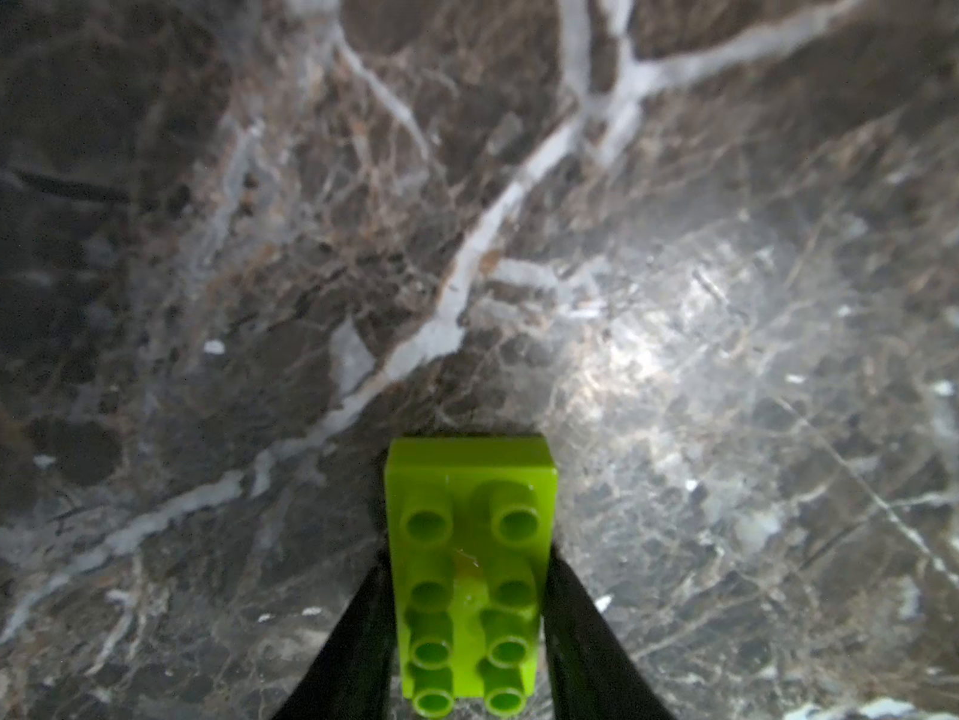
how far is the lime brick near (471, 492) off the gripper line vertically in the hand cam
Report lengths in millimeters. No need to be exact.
32 millimetres up
